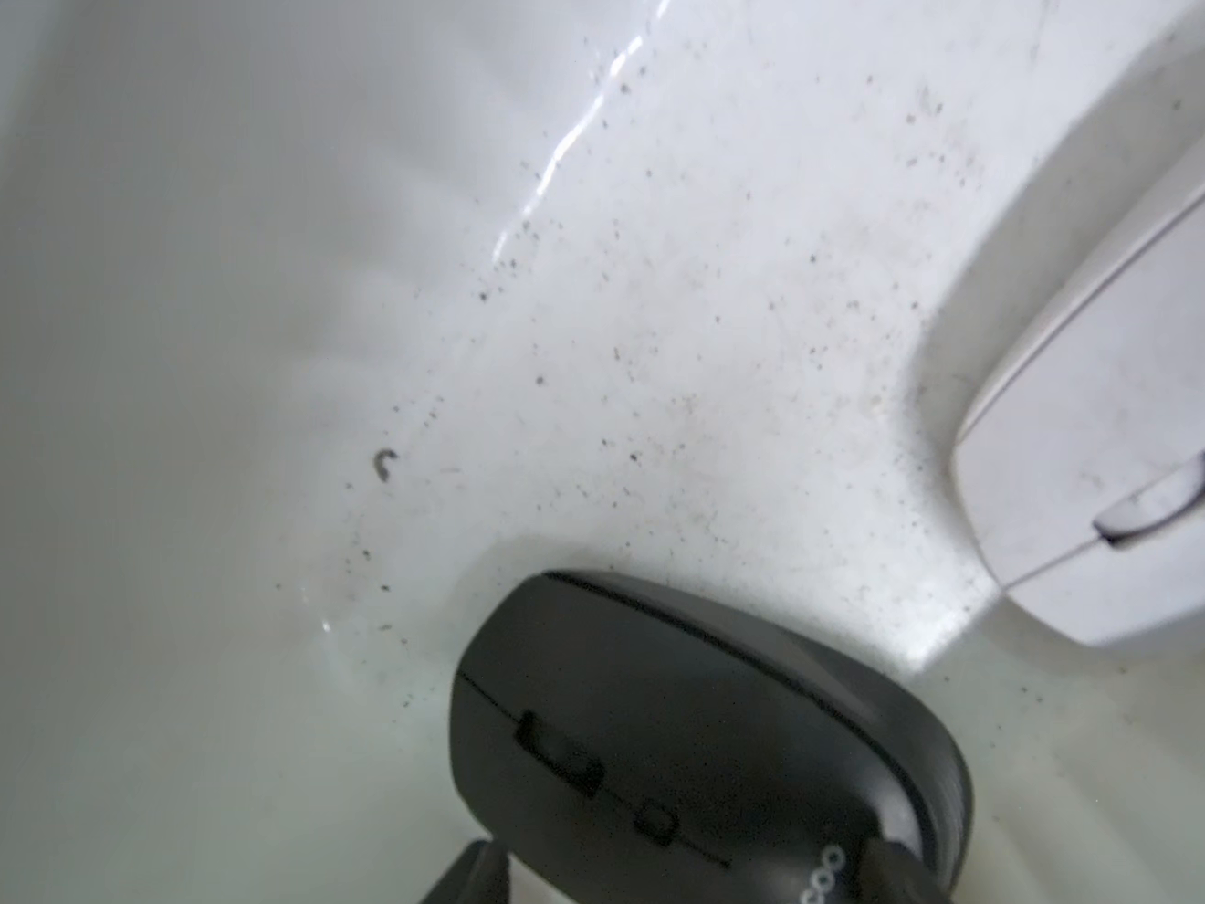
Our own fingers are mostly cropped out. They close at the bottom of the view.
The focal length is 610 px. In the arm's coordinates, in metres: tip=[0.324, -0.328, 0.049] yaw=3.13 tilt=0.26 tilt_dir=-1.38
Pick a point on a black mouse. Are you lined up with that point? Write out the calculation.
Black mouse: pixel (684, 759)
Where the gripper would land: (696, 804)
Gap right in the picture ~ -0.002 m
Gap up in the picture ~ 0.007 m
Picture right, in the arm's axes = (cos(yaw), sin(yaw)) = (cos(3.13), sin(3.13)) = (-1.000, 0.012)
Picture up, in the arm's axes = (-sin(yaw), cos(yaw)) = (-0.012, -1.000)
Move = gap right * picture right + gap up * picture up = -0.002 * (-1.000, 0.012) + 0.007 * (-0.012, -1.000) = (0.002, -0.007) m
New position = tip + move = (0.324, -0.328) + (0.002, -0.007) = (0.326, -0.335) m
Length of the move = sqrt(0.002**2 + (-0.007)**2) = 0.007 m
Lined up (within 0.02 m)? 0.007 < 0.02, so yes
